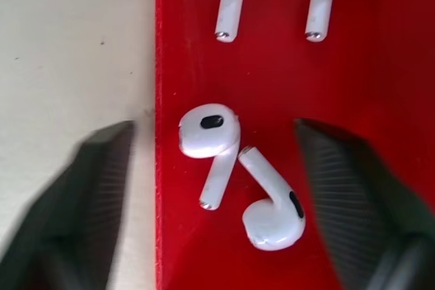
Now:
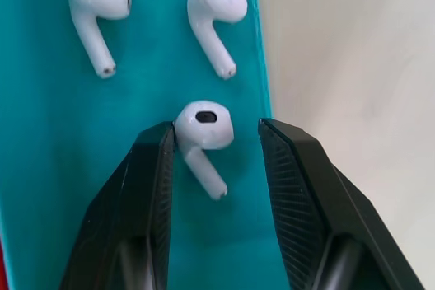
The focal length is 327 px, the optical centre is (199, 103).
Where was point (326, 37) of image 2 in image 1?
out of view
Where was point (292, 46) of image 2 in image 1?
out of view
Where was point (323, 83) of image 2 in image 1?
out of view
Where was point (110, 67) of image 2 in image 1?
moved
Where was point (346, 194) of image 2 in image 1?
on the gripper
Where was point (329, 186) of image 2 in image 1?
on the gripper
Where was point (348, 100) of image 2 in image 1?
out of view
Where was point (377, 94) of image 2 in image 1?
out of view
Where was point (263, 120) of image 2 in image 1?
on the gripper
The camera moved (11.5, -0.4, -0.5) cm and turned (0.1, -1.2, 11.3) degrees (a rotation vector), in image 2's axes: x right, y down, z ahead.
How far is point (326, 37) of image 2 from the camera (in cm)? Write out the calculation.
Same point in image 1: out of view, so can't triangulate
Depth by eye ≈ 12.5 cm
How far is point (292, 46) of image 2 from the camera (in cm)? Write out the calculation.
Same point in image 1: out of view, so can't triangulate
Depth by eye ≈ 12.4 cm
